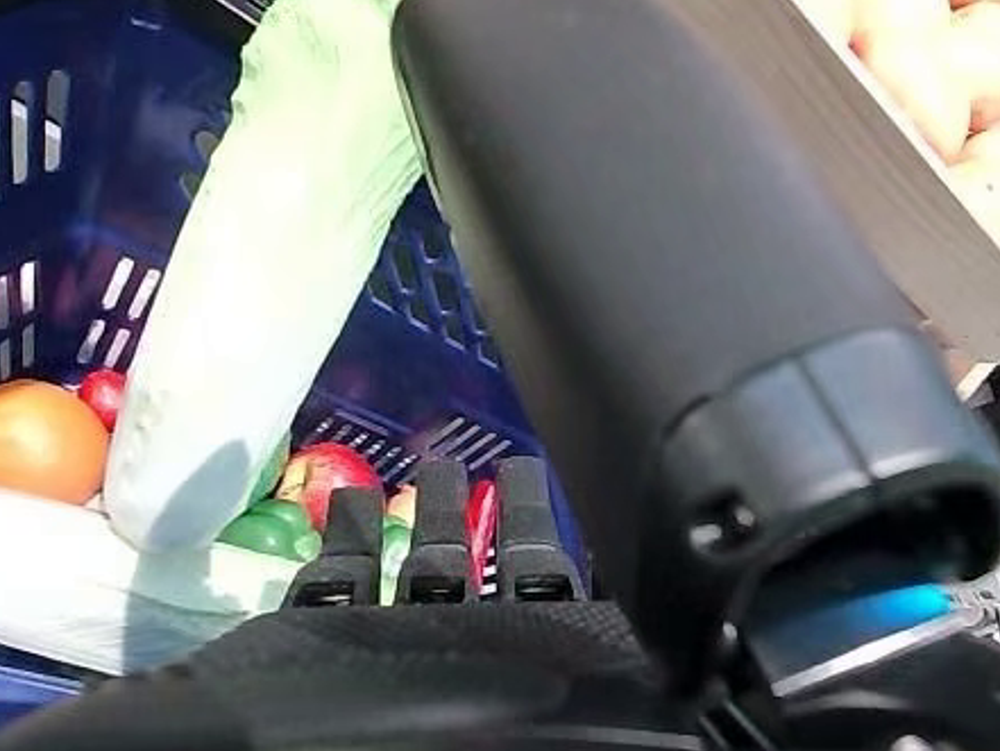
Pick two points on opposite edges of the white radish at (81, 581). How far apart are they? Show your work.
True size ≈ 7.0 cm
Edge pixels: (62, 662), (99, 512)
Size in the image = √((99 − 62)² + (662 − 512)²) = 154 px
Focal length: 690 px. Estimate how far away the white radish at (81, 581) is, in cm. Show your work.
Depth = focal length × true size / size in the image = 690 × 7.0 / 154 = 31.4 cm
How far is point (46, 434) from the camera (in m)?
0.38
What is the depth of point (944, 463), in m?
0.05
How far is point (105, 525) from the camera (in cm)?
33.7
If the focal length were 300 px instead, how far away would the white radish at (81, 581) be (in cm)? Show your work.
Depth = focal length × true size / size in the image = 300 × 7.0 / 154 = 13.6 cm
